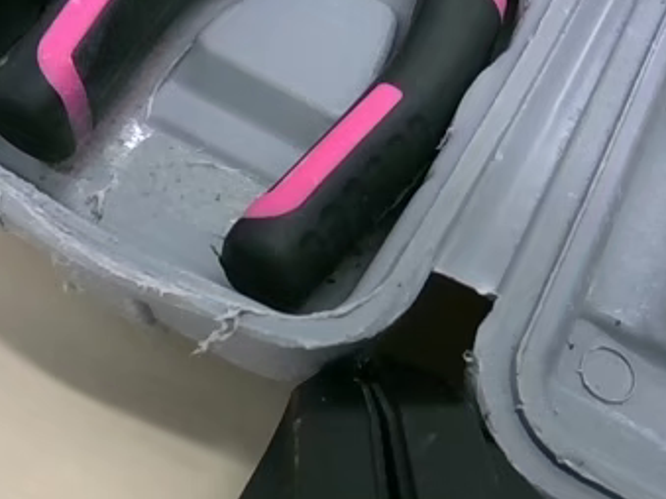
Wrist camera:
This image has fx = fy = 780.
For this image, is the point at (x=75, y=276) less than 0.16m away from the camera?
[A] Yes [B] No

[A]

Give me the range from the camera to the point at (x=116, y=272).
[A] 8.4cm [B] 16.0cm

[A]

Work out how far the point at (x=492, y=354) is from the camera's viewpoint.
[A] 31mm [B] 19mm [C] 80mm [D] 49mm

[C]

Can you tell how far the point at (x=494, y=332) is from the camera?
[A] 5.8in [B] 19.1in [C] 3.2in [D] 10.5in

[C]

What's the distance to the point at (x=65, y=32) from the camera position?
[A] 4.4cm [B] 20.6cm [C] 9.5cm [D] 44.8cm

[C]

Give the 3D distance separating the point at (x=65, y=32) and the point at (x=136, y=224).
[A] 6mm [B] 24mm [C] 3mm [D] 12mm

[B]

